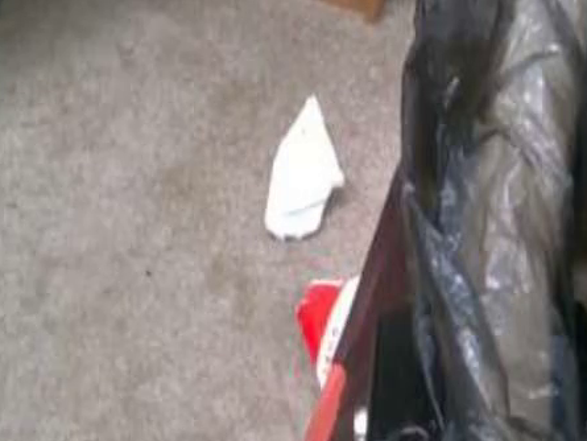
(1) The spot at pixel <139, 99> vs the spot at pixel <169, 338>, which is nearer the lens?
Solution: the spot at pixel <169, 338>
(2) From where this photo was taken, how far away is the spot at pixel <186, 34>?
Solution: 74.0 cm
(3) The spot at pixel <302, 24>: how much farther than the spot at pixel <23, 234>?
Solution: 21.2 cm
